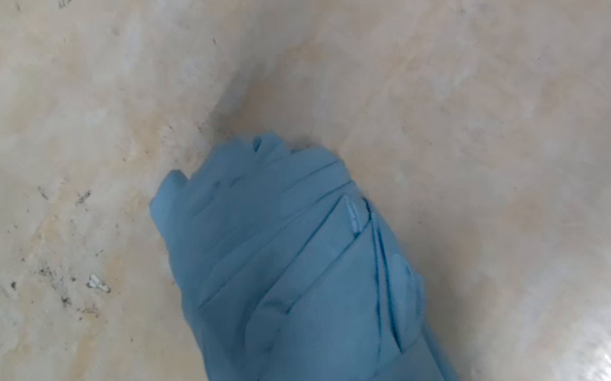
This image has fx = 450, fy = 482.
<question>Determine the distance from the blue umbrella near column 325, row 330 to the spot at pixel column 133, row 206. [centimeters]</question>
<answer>11.0</answer>
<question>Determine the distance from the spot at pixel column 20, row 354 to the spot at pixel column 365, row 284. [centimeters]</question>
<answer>16.2</answer>
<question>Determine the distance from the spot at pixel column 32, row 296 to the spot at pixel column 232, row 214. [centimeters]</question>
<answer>12.5</answer>
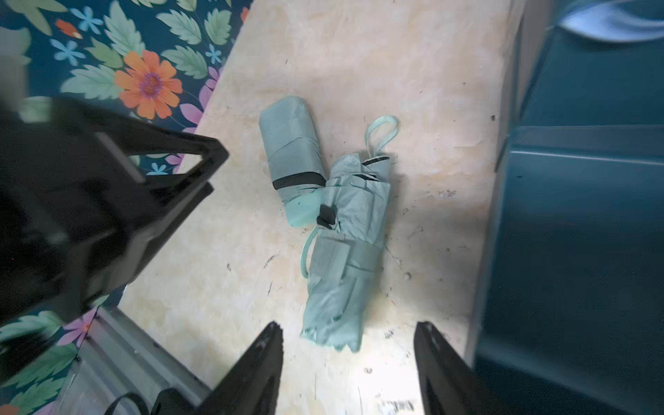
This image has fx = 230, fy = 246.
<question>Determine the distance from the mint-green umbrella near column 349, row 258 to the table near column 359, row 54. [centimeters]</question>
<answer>27.8</answer>
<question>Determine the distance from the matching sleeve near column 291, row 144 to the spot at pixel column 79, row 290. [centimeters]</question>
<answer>21.4</answer>
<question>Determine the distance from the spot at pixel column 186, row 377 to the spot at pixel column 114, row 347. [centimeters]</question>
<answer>16.5</answer>
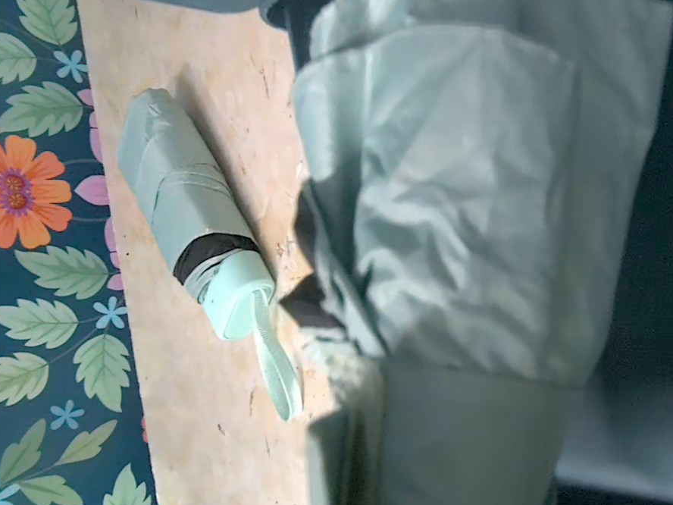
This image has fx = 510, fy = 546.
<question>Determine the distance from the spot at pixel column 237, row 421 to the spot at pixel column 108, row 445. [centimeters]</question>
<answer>28.9</answer>
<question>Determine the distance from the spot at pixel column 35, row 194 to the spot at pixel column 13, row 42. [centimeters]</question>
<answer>14.2</answer>
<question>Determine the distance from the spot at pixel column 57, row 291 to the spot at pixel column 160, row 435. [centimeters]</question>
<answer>17.8</answer>
